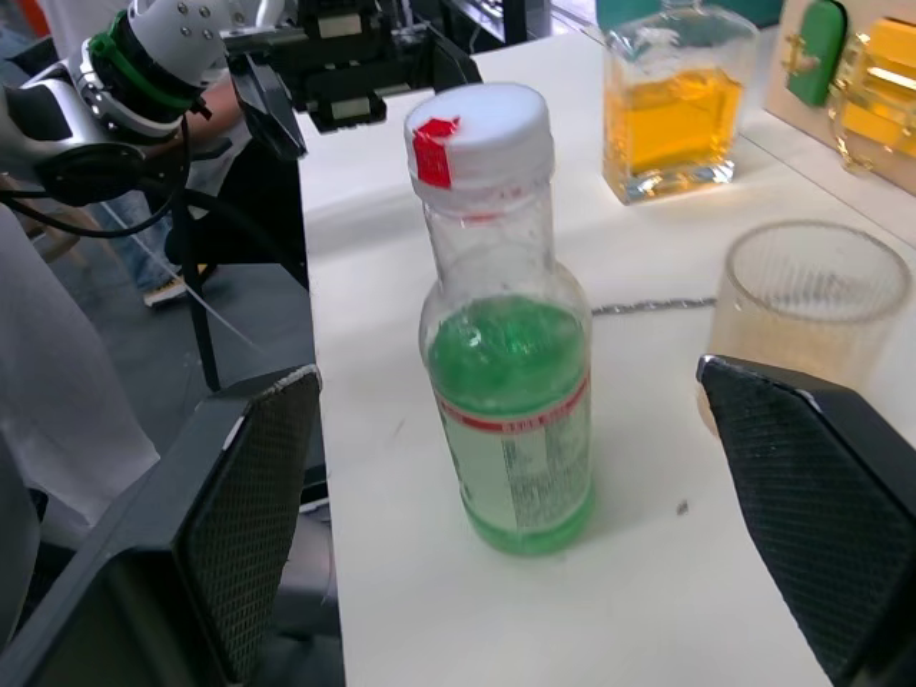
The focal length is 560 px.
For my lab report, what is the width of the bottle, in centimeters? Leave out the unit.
5.7
